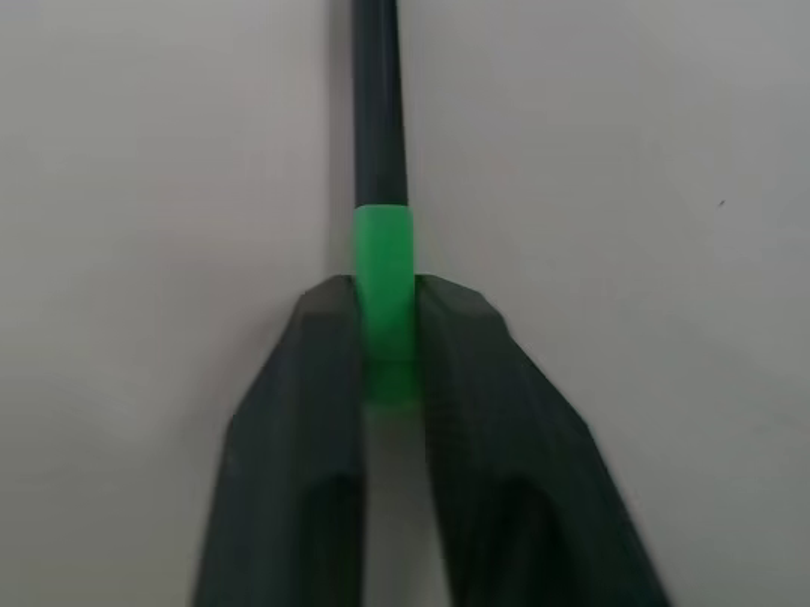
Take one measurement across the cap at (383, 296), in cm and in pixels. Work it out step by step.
Physical span: about 3.0 cm
Endpoints: (381, 204), (387, 404)
Span in the image = sqrt((387 - 381)^2 + (404 - 204)^2) = 200 px
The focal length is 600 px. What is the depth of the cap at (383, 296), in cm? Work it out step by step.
Depth = focal length * physical span / span in the image = 600 * 3.0 / 200 = 9.0 cm
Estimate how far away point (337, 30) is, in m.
0.113
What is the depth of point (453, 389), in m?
0.070
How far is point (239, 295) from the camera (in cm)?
9.9
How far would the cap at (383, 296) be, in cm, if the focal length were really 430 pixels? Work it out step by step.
Depth = focal length * physical span / span in the image = 430 * 3.0 / 200 = 6.5 cm
